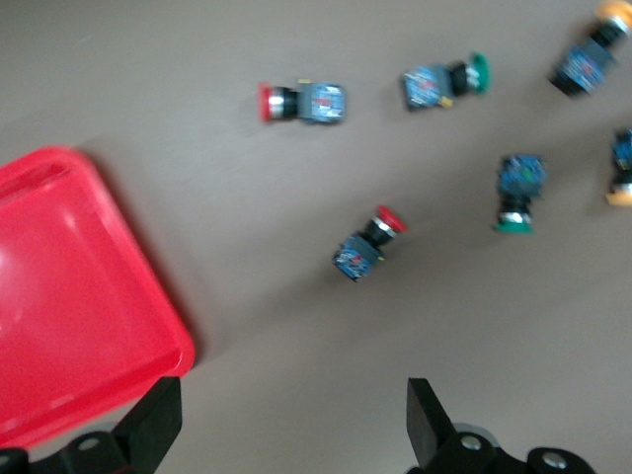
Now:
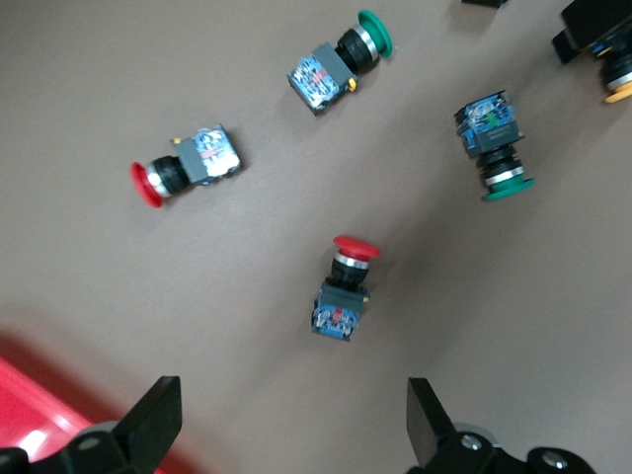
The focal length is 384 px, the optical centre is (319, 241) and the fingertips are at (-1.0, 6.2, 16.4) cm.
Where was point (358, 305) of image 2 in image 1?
[374, 260]
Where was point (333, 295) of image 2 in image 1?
[361, 245]
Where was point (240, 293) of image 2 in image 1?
[290, 213]
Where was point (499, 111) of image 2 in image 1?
[534, 170]
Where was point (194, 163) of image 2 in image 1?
[308, 103]
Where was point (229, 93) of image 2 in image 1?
[353, 63]
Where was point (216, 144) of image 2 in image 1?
[328, 97]
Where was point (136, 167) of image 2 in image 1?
[266, 85]
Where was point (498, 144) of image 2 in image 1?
[521, 192]
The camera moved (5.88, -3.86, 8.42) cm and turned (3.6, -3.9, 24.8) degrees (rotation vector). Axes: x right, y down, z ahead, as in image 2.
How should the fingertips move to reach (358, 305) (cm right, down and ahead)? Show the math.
Same point in image 1: (374, 260)
Lens distortion: small
Without the rotation = (374, 260) rotated by (-3.6, 3.9, -24.8) degrees = (409, 253)
Disparity in y = 253 - 305 = -52 px
Pixels from centre = 253 - 241 = 12 px
Depth = (focal length · move down - pixels from centre · move ahead) / disparity = (384 · (-3.86) - 12 · 8.42) / (-52) = (-1482.24 - 101.04) / (-52) = -1583.28 / (-52) = 30.4 cm
Right of the camera = (x - centre x) · depth / focal length = (358 - 319) · 30.4 / 384 = 3.1 cm
Down from the camera = (y - centre y) · depth / focal length = (305 - 241) · 30.4 / 384 = 5.1 cm
Offset = (right, down, depth) - fingertips = (3.1, 5.1, 30.4) - (-1.0, 6.2, 16.4) = (4.1, -1.1, 14.0) cm
Would closing now pinch that exact spot? no
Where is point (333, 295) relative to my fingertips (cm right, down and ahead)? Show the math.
Same point in image 1: (361, 245)
Lens distortion: small
Without the rotation = (361, 245) rotated by (-3.6, 3.9, -24.8) degrees = (390, 245)
Disparity in x = 390 - 333 = 57 px
Pixels from centre = 390 - 319 = 71 px
Depth = (focal length · move right - pixels from centre · move ahead) / disparity = (384 · 5.88 - 71 · 8.42) / 57 = (2257.92 - 597.82) / 57 = 1660.1 / 57 = 29.1 cm
Right of the camera = (x - centre x) · depth / focal length = (333 - 319) · 29.1 / 384 = 1.1 cm
Down from the camera = (y - centre y) · depth / focal length = (295 - 241) · 29.1 / 384 = 4.1 cm
Offset = (right, down, depth) - fingertips = (1.1, 4.1, 29.1) - (-1.0, 6.2, 16.4) = (2.1, -2.1, 12.7) cm
Would closing now pinch that exact spot? no
